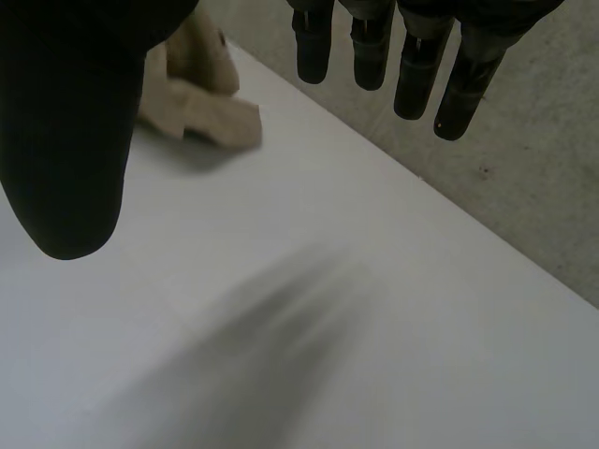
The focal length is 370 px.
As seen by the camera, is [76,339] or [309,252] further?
[309,252]

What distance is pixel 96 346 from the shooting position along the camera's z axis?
232 millimetres

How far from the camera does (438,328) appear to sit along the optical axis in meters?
0.375

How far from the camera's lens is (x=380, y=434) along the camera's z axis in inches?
10.37

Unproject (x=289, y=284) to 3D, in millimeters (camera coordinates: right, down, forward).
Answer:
(-6, 58, 337)

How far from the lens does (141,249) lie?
0.299 metres

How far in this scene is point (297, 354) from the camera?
11.23 inches

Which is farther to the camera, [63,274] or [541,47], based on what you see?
[541,47]

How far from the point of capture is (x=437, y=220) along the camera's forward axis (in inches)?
22.56

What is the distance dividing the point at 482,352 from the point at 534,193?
333mm

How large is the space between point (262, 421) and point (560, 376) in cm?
35.2

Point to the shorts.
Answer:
(200,103)

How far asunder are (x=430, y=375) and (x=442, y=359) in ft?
0.094

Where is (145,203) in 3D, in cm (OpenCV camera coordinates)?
(-13.9, -1.7, 33.9)

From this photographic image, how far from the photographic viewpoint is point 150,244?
12.01 inches

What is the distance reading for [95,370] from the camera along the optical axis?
0.221m

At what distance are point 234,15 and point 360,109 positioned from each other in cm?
38.0
